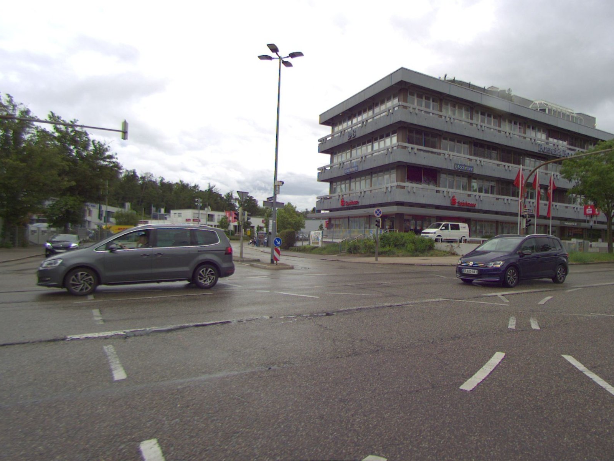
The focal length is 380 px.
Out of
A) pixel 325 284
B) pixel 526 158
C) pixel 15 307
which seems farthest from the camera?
pixel 526 158

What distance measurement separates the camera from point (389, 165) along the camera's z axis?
40547 mm

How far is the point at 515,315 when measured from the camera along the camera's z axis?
265 inches

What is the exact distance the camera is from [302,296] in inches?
354

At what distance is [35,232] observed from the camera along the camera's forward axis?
38329mm

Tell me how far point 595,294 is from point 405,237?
834 inches

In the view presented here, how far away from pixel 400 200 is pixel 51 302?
34400 millimetres

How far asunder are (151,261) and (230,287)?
2.12m

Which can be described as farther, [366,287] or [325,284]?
[325,284]

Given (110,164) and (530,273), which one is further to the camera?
(110,164)

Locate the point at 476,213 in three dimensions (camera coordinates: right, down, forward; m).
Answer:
(19.08, -1.88, 41.25)

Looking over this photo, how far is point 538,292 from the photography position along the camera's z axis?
9.47 m

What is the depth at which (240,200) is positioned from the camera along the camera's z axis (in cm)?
2449

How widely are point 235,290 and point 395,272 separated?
22.9 feet

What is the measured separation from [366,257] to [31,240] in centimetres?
3272

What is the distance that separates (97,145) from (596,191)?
49.1m

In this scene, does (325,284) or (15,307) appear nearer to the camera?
(15,307)

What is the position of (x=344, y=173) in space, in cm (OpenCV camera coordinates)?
(488, -699, 4840)

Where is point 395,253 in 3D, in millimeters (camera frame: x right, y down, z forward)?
(7075, 1756, 29577)

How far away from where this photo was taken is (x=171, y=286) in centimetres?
1052

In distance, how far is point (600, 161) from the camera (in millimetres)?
30162

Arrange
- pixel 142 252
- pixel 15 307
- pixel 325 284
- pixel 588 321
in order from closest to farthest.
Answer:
1. pixel 588 321
2. pixel 15 307
3. pixel 142 252
4. pixel 325 284

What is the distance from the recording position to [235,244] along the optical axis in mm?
11241
